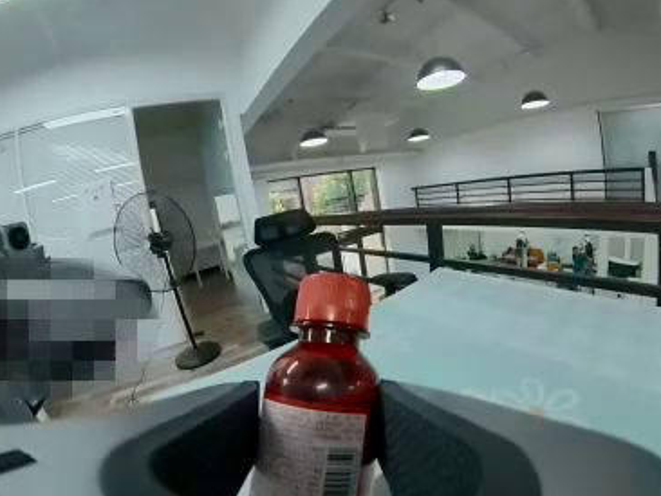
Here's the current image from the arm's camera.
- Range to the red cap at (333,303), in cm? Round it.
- 10 cm, roughly.
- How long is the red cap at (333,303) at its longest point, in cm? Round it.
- It's about 3 cm long.
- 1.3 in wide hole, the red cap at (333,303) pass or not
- Yes.
